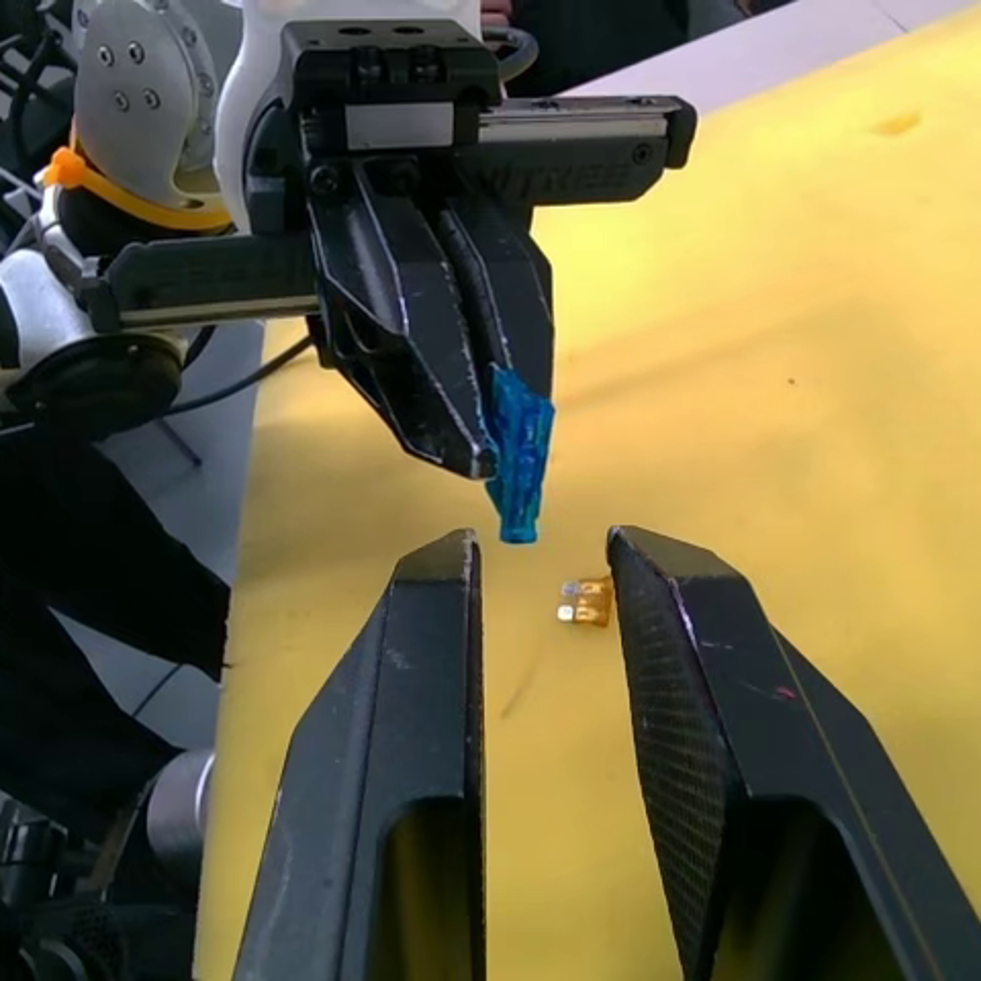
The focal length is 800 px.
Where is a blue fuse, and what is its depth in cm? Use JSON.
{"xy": [522, 413], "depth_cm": 10.0}
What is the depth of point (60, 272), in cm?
29.0
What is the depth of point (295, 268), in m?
0.156
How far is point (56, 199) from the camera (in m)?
0.273
